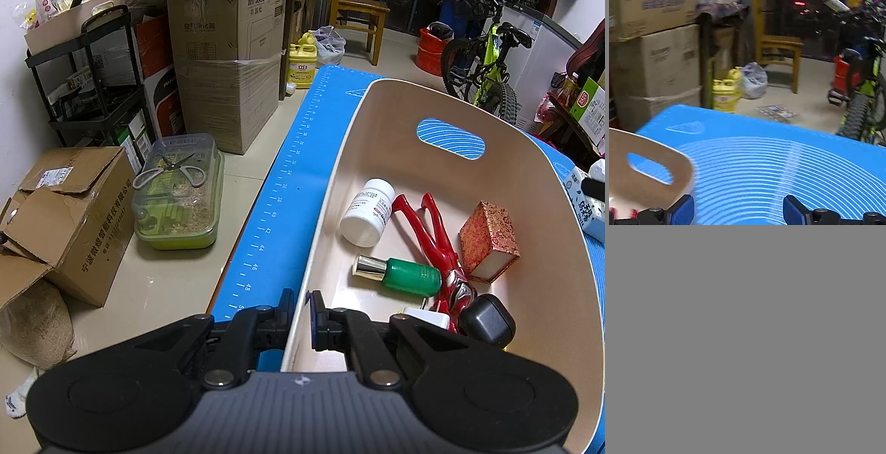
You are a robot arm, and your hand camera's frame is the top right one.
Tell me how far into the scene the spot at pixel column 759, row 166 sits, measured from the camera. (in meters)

Looks like 0.394 meters.

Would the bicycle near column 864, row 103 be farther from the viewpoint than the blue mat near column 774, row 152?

yes

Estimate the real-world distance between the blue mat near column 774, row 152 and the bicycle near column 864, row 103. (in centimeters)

approx 35.2 centimeters

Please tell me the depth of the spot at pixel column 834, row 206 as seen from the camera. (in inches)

About 12.4 inches from the camera.

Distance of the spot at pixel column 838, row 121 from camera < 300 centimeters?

yes

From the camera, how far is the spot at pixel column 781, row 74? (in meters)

It's roughly 2.298 meters from the lens.

